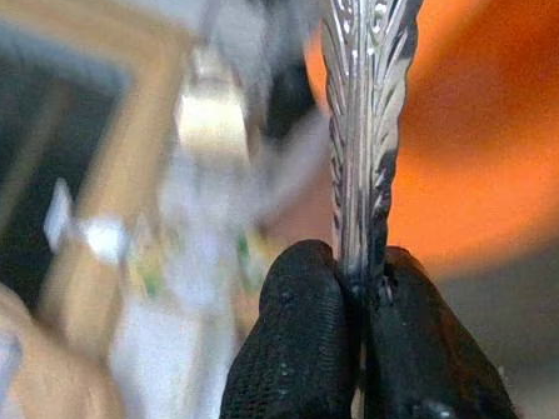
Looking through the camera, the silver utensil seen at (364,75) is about 8.6 cm away.
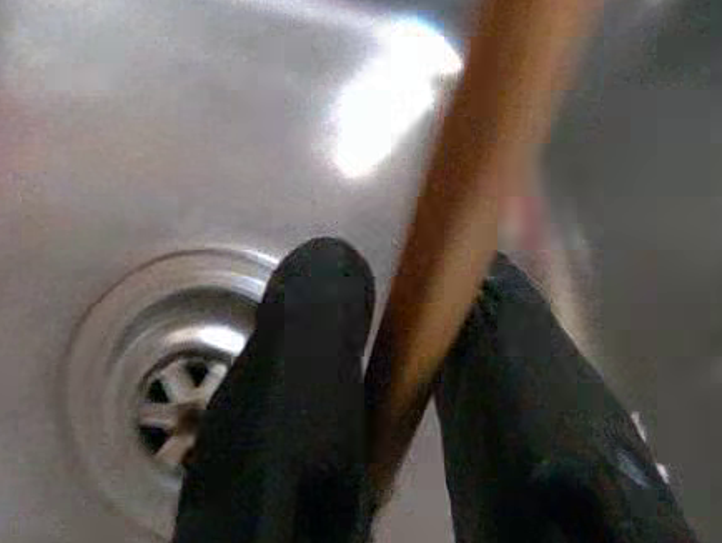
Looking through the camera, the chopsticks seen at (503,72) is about 6.2 cm away.
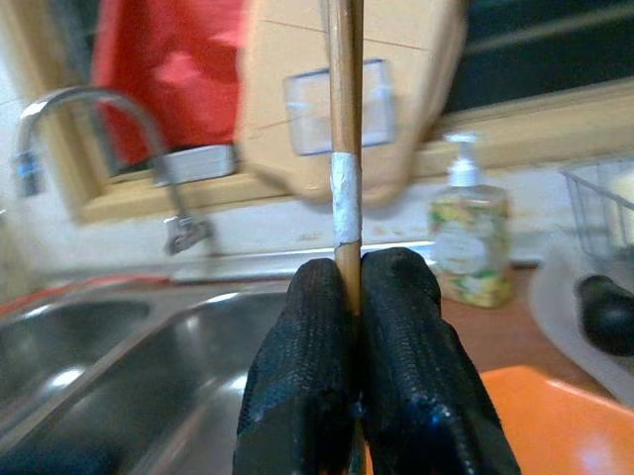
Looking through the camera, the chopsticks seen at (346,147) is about 8.9 cm away.
